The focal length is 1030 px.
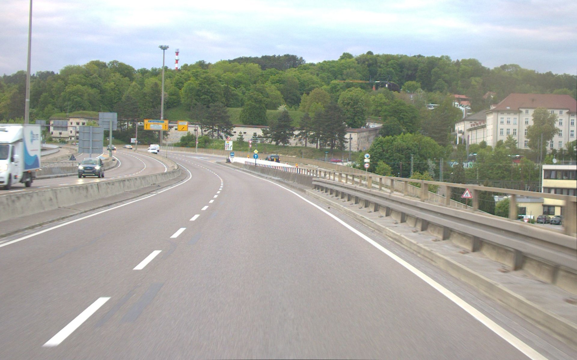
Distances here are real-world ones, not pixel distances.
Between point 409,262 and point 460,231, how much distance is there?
1.68 metres

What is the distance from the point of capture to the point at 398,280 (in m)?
13.5

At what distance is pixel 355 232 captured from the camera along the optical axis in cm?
2264

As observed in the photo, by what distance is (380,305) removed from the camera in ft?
36.2

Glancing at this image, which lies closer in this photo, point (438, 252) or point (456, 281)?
point (456, 281)

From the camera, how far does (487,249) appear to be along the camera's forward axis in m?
15.0

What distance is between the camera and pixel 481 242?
49.4 ft

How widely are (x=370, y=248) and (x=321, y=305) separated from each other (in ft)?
25.1

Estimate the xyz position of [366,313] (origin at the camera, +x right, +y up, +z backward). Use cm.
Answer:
(81, -138, -1045)

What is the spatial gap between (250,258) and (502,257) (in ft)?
13.6

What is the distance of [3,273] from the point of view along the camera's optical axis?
45.7 feet

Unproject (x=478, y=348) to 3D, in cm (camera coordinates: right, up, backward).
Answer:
(160, -142, -856)

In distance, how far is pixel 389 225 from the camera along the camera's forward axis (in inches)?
878

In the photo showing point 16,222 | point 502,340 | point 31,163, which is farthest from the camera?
point 31,163

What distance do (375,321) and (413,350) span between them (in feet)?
5.08

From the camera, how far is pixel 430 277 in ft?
45.4

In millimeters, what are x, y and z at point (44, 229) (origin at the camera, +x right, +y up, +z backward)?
(-5360, -1165, -22777)

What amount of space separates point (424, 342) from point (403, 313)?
68.5 inches

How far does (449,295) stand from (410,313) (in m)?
1.47

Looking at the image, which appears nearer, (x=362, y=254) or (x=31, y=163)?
(x=362, y=254)

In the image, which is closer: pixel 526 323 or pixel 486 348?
pixel 486 348

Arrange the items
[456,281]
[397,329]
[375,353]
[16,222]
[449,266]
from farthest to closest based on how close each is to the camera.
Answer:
[16,222]
[449,266]
[456,281]
[397,329]
[375,353]

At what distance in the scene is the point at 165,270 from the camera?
47.7 feet
